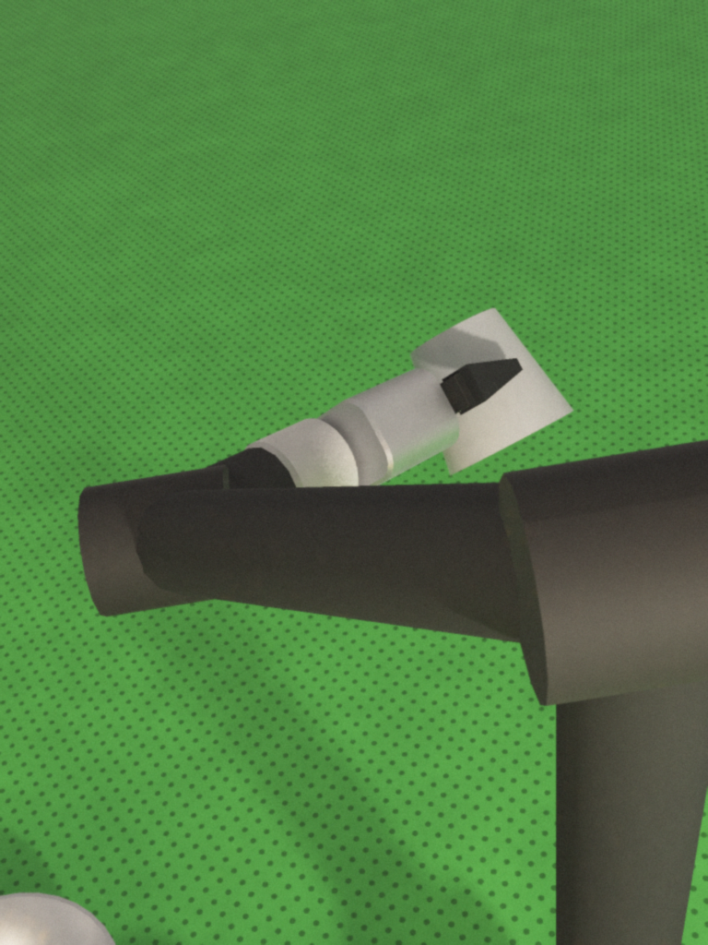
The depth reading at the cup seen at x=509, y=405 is 73.9cm.
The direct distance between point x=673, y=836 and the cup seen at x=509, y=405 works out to 36.8cm.
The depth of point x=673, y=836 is 40.8cm.
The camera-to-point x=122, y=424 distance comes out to 141.5cm.
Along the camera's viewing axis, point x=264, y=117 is 198.5cm out.
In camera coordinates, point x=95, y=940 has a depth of 88.3cm.
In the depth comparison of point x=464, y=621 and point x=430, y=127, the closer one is point x=464, y=621.
